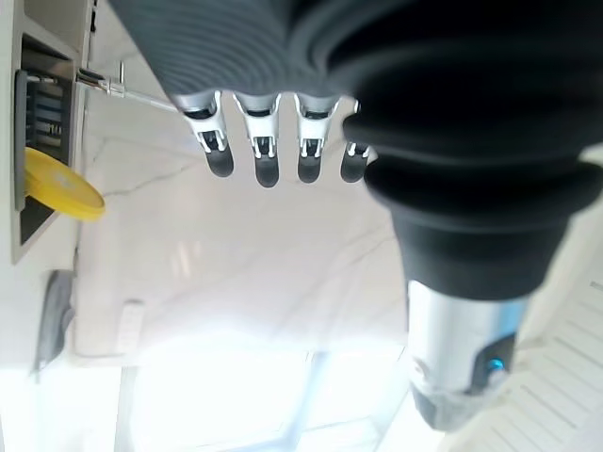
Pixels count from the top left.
Operator: Give the depth of the spot at pixel 259,195 relative to the camera. A rough figure will do.
Robot: It's 104cm away.
Operator: How far is the spot at pixel 211,247 away from the spot at pixel 259,195? A rough figure will do.
Robot: Estimated: 25cm.
Operator: Q: distance between the spot at pixel 22,75 and the spot at pixel 149,359? A rough figure will do.
Robot: Looks like 104cm.
Operator: Need depth of the spot at pixel 81,43 from the camera. A rough figure will do.
Robot: I'd estimate 64cm.
Operator: Is the spot at pixel 149,359 out past 80cm from the camera? Return a boolean.
Robot: true
